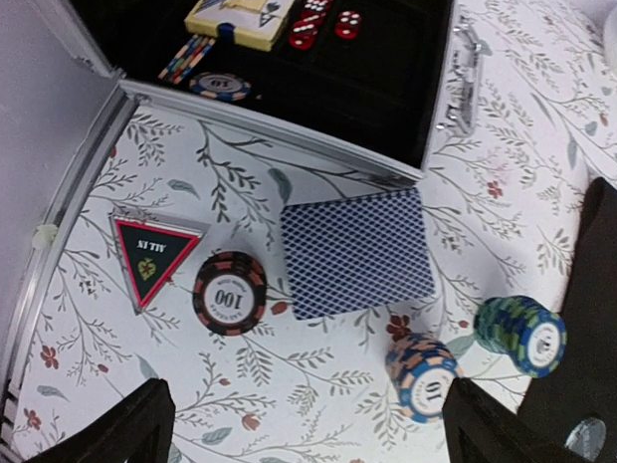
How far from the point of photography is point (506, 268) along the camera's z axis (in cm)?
22.3

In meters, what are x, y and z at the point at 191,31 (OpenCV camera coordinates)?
(-0.081, -0.139, 0.199)

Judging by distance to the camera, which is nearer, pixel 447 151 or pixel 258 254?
pixel 258 254

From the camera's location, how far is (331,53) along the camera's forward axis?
0.723 ft

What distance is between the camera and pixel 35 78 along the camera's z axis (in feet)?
0.514

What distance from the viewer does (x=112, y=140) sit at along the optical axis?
0.696 ft

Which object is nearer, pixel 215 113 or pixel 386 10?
pixel 215 113

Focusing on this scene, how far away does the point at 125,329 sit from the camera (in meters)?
0.195

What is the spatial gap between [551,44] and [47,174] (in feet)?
1.637

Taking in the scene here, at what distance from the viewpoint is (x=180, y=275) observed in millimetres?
203

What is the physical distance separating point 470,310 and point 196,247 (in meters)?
0.190

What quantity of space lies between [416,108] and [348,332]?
0.493 feet

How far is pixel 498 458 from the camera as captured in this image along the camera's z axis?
0.059 meters

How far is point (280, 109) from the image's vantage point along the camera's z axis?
217 millimetres

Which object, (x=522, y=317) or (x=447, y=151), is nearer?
(x=522, y=317)

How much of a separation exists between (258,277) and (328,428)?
0.117 m

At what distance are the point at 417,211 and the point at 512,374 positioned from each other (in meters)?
0.154

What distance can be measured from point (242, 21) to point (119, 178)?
135 millimetres

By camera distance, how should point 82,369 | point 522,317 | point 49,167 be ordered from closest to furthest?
point 522,317
point 82,369
point 49,167

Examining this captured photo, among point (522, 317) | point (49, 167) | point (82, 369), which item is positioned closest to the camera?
point (522, 317)

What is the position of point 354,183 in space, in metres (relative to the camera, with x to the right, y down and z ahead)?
(0.030, -0.031, 0.219)

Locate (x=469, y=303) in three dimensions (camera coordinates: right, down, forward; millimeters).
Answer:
(113, 51, 217)

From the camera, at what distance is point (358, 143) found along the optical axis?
0.220 meters
